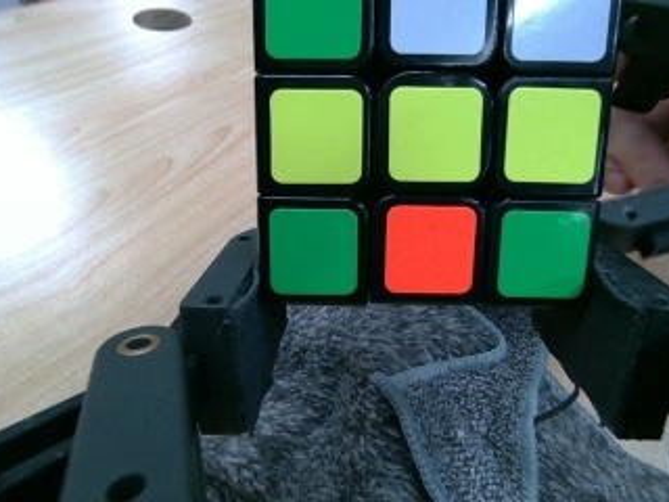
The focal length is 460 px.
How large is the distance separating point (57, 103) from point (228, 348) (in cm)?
31.3

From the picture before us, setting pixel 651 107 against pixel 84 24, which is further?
pixel 84 24

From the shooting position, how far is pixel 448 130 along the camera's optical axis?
0.237 ft

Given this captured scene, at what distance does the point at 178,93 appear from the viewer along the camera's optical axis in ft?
1.106

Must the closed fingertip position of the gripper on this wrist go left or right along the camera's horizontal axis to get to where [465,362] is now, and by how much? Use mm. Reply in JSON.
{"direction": "right", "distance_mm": 29}

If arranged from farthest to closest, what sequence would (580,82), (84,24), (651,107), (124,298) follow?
(84,24) > (124,298) > (651,107) > (580,82)

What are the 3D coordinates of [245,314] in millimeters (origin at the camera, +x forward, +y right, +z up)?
(77, -15, -11)

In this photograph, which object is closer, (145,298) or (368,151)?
(368,151)

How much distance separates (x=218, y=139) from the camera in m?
0.304

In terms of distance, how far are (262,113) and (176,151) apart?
235mm

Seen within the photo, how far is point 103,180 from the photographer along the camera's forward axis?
0.267 metres

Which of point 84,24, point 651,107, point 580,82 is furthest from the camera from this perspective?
point 84,24

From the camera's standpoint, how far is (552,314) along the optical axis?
8.4 centimetres

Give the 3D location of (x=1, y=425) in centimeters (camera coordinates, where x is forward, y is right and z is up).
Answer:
(17.3, -12.2, -6.4)

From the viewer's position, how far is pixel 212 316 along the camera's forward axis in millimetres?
74

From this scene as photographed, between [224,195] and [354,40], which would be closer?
[354,40]

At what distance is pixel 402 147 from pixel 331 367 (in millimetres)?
107

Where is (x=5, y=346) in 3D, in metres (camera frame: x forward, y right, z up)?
(0.194, -0.135, -0.039)

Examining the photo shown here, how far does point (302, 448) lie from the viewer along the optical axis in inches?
5.93

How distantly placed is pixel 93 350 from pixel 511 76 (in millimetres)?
193

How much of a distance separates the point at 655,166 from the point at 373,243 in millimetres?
152

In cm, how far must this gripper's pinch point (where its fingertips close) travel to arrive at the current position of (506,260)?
3.8

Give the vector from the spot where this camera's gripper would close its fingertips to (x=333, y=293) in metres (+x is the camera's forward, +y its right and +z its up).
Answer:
(-0.030, -0.018, -0.006)

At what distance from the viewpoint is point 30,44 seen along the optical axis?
0.362 metres

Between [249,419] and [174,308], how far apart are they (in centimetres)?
14.6

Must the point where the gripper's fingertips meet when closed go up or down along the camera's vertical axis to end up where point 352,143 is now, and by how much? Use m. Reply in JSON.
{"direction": "up", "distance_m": 0.020}

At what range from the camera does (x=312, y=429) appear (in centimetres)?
15.4
